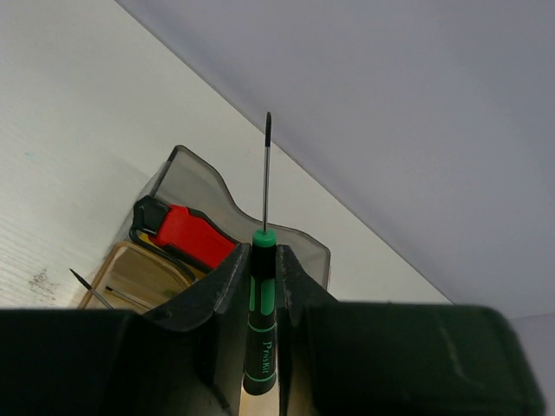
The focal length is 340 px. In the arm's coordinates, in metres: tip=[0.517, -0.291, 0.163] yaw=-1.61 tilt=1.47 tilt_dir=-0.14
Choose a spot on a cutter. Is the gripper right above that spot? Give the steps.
Cutter: pixel (195, 236)
Where the gripper would land: (130, 310)
Error right in the image ≈ 0.005 m
Error up in the image ≈ 0.035 m
Image right, in the arm's axes = (cos(yaw), sin(yaw)) = (cos(-1.61), sin(-1.61)) = (-0.039, -0.999)
Image up, in the arm's axes = (-sin(yaw), cos(yaw)) = (0.999, -0.039)
Move = error right × image right + error up × image up = 0.005 × (-0.039, -0.999) + 0.035 × (0.999, -0.039) = (0.035, -0.006) m
New position = tip + move = (0.517, -0.291) + (0.035, -0.006) = (0.552, -0.297) m
Distance to move = √(0.035² + (-0.006)²) = 0.036 m
Lined up (within 0.02 m)? 0.036 ≥ 0.02, so no
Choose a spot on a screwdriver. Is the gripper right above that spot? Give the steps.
Screwdriver: pixel (262, 303)
Where the gripper would land: (130, 310)
Error right in the image ≈ 0.002 m
Error up in the image ≈ -0.022 m (as if seen from straight overhead; perspective puts the point's pixel above the landing spot)
Image right, in the arm's axes = (cos(yaw), sin(yaw)) = (cos(-1.61), sin(-1.61)) = (-0.039, -0.999)
Image up, in the arm's axes = (-sin(yaw), cos(yaw)) = (0.999, -0.039)
Move = error right × image right + error up × image up = 0.002 × (-0.039, -0.999) + (-0.022) × (0.999, -0.039) = (-0.022, -0.001) m
New position = tip + move = (0.517, -0.291) + (-0.022, -0.001) = (0.495, -0.292) m
Distance to move = √((-0.022)² + (-0.001)²) = 0.022 m
Lined up (within 0.02 m)? 0.022 ≥ 0.02, so no
